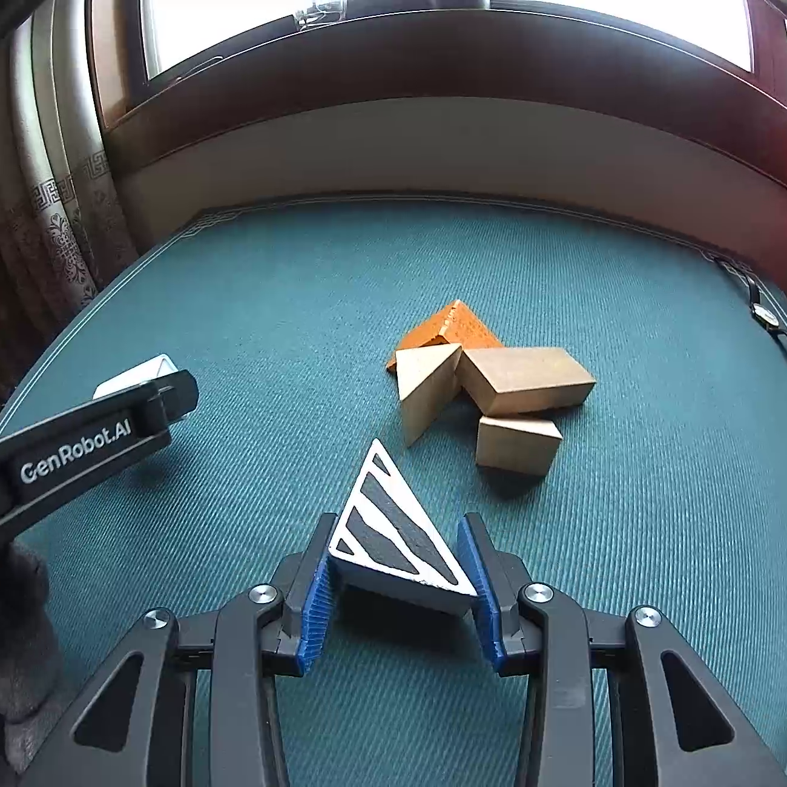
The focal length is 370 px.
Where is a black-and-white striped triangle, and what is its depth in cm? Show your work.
Pixel: (387, 548)
Edge pixels: (341, 576), (430, 519)
Span in pixels = sqrt((430 - 341)**2 + (576 - 519)**2) = 106 px
True span ~ 3.0 cm
Distance from the camera = focal length * true span / span in pixels = 370 * 3.0 / 106 = 10.5 cm
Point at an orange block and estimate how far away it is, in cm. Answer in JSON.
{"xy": [454, 323], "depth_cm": 16.6}
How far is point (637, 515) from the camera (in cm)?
12.5
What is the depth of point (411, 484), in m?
0.144
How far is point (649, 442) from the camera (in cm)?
14.6
